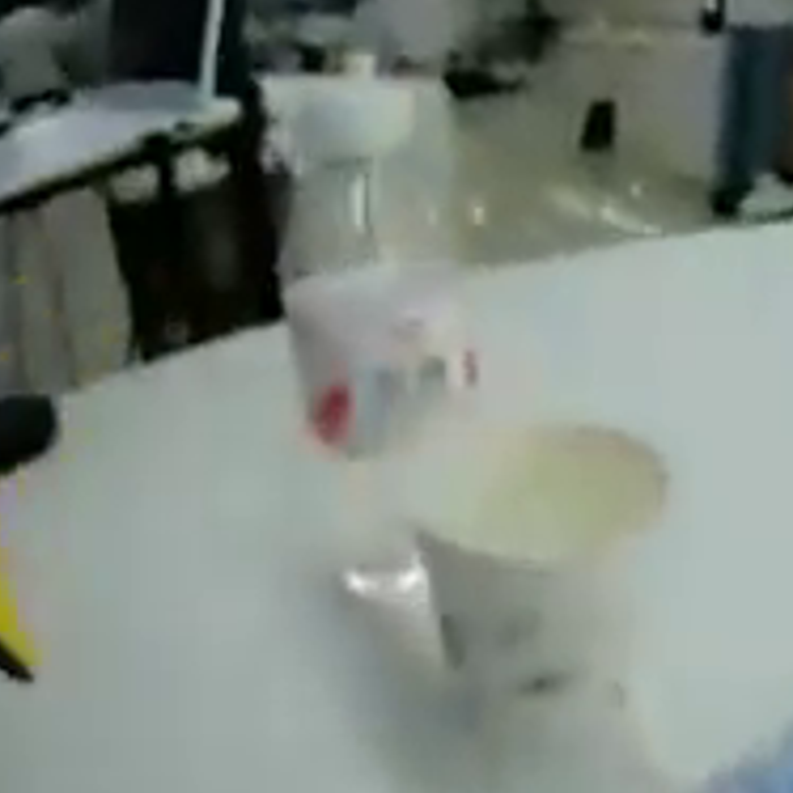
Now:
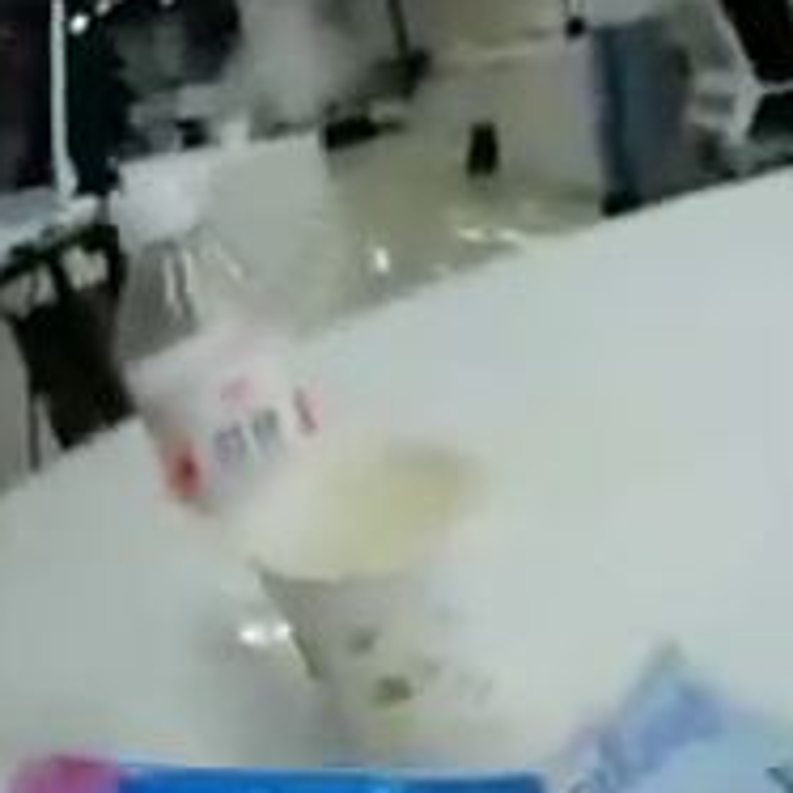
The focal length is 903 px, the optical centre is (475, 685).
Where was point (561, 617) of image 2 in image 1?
[698, 632]
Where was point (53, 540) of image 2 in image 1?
[147, 446]
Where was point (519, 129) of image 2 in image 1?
[640, 113]
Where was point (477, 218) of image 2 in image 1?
[584, 192]
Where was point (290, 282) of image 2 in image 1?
[393, 223]
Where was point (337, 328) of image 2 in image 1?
[473, 281]
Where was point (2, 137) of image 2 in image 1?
[144, 24]
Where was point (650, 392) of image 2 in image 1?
out of view
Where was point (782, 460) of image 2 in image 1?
out of view
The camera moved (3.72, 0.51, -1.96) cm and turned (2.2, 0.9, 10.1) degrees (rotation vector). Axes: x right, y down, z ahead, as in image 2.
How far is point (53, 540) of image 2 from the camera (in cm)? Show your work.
Match in image 1: (147, 446)
Lens distortion: too large to triangulate
Estimated depth ≈ 45.5 cm
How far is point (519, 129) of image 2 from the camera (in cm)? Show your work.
Match in image 1: (640, 113)
Lens distortion: too large to triangulate
Estimated depth ≈ 391.8 cm
